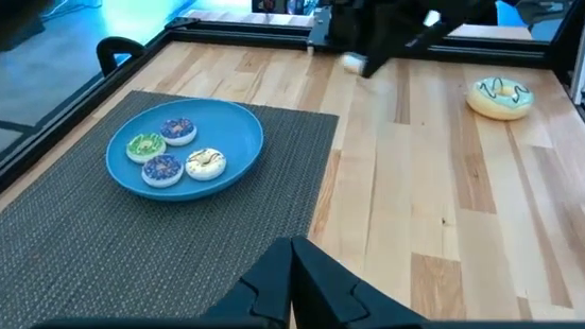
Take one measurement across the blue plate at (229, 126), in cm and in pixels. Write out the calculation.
True size: about 19.2 cm
Edge pixels: (107, 149), (260, 149)
Apparent size = 260 - 107 = 153 px
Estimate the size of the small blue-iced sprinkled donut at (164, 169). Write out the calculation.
True size: about 4.6 cm
Edge pixels: (148, 184), (175, 158)
Apparent size = sqrt((175 - 148)^2 + (184 - 158)^2) = 37 px
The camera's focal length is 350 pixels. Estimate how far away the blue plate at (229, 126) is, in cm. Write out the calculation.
Depth = focal length * true size / apparent size = 350 * 19.2 / 153 = 43.9 cm
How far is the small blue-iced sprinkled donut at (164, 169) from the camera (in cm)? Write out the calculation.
Depth = focal length * true size / apparent size = 350 * 4.6 / 37 = 43.5 cm
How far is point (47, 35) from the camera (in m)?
2.983
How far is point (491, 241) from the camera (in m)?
0.348
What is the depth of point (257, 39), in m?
0.696
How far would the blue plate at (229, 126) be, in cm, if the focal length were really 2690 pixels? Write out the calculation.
Depth = focal length * true size / apparent size = 2690 * 19.2 / 153 = 337.6 cm
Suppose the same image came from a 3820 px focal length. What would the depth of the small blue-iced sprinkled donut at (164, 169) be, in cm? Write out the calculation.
Depth = focal length * true size / apparent size = 3820 * 4.6 / 37 = 474.9 cm
